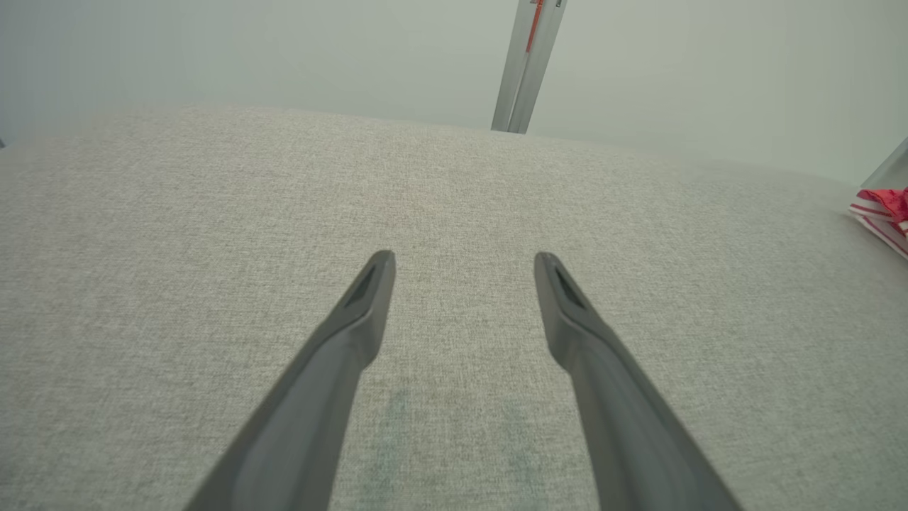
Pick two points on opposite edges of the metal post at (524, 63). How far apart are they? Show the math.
Physical size ≈ 7.6 cm
Edge pixels: (505, 59), (545, 69)
Size in pixels = √((545 - 505)² + (69 - 59)²) = 41 px
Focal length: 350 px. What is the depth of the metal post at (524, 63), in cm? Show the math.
Distance from the camera = focal length × physical size / size in pixels = 350 × 7.6 / 41 = 64.9 cm
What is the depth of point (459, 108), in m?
0.662
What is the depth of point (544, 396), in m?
0.158
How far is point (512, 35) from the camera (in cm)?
58.7
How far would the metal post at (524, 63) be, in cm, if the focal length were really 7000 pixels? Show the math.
Distance from the camera = focal length × physical size / size in pixels = 7000 × 7.6 / 41 = 1297.6 cm
